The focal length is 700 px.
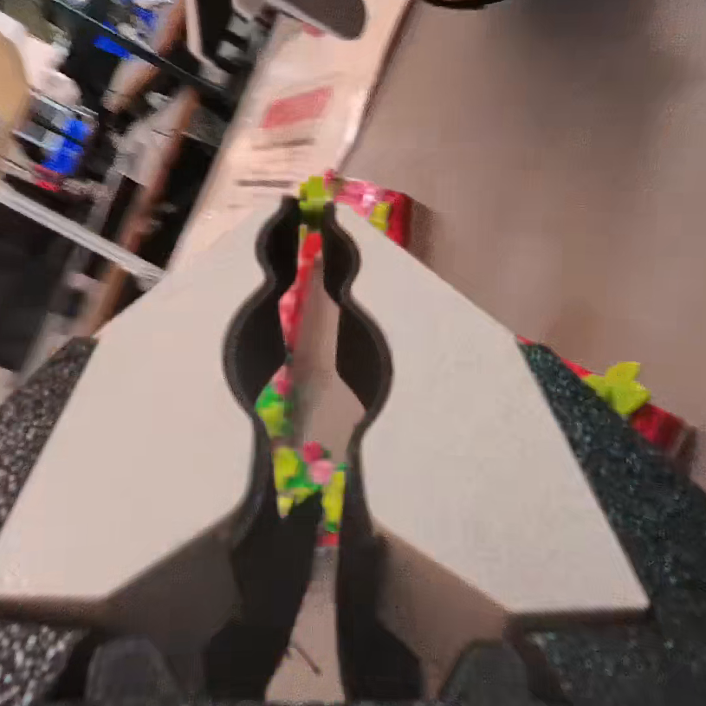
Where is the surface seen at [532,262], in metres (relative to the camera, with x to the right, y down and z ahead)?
(0.050, -0.028, 0.202)

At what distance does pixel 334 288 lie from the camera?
0.125 metres

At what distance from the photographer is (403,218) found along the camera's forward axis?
10.03 inches

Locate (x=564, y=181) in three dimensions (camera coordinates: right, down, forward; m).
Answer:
(0.060, -0.051, 0.201)

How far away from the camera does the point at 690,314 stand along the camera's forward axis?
15.4 cm

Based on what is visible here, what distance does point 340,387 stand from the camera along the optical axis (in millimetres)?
269

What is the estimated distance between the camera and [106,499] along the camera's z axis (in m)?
0.074

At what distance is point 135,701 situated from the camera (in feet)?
0.191

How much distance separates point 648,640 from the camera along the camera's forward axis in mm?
67

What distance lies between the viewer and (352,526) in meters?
0.076

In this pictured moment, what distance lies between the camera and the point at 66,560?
0.224 ft

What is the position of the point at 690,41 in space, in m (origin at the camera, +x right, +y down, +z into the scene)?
(0.087, -0.082, 0.179)
